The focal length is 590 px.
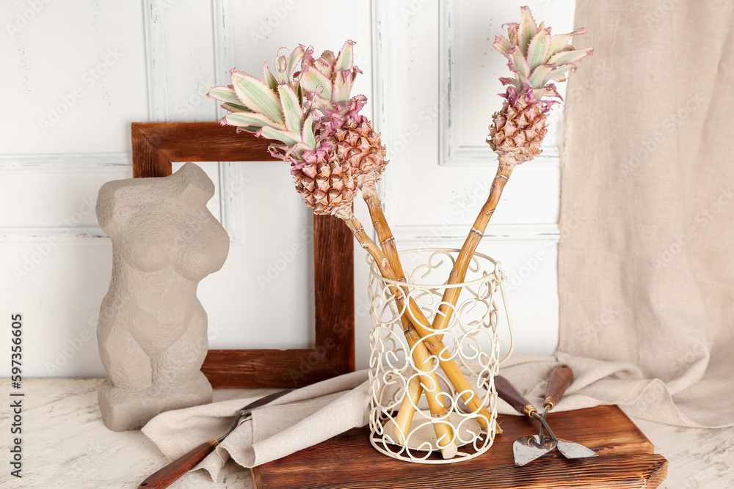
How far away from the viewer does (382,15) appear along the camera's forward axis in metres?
1.01

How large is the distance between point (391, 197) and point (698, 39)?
0.60 metres

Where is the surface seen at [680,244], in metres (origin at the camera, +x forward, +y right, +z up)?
(1.03, 0.54, 0.00)

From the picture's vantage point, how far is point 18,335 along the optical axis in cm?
111

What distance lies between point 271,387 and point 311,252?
0.85ft

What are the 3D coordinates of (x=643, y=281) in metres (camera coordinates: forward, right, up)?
(1.05, 0.49, -0.07)

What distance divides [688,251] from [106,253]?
105 centimetres

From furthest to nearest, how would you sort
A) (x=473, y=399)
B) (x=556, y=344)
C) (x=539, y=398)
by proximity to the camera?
1. (x=556, y=344)
2. (x=539, y=398)
3. (x=473, y=399)

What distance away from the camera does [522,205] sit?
3.57 ft

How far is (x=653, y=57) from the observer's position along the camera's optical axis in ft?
3.27

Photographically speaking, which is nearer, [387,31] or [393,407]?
[393,407]

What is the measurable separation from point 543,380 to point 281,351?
46 centimetres

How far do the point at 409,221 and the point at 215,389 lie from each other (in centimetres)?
47

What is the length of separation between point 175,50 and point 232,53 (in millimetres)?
101

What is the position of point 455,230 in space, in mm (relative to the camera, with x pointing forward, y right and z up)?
(1087, 163, 26)

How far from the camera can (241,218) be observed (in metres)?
1.08

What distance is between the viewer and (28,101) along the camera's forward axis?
1051mm

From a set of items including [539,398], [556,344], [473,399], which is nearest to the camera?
[473,399]

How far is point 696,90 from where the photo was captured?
3.41ft

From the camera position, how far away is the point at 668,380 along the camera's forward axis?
1.05 meters

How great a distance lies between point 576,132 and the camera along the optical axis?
3.47ft

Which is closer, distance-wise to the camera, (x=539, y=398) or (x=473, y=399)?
(x=473, y=399)
